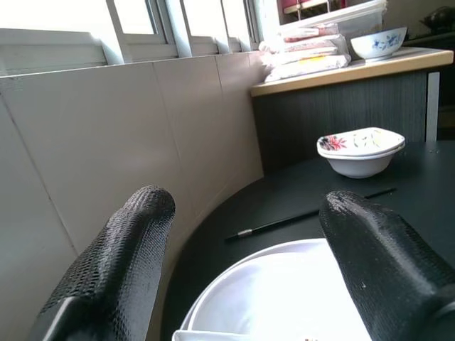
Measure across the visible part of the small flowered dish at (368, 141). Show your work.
Real span ≈ 14.1 cm
Opposite edges: (317, 149), (402, 136)
Span in pixels = sqrt((402 - 317)^2 + (149 - 136)^2) = 86 px
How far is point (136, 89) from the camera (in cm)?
35.6
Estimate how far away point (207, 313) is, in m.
0.221
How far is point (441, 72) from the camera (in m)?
0.574
